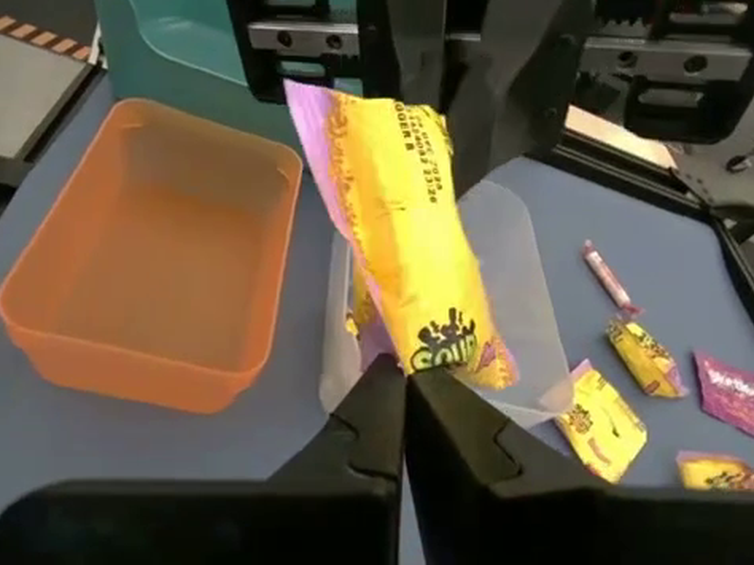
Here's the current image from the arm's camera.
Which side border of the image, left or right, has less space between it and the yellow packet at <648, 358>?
Right.
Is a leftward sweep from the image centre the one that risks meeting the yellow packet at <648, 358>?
No.
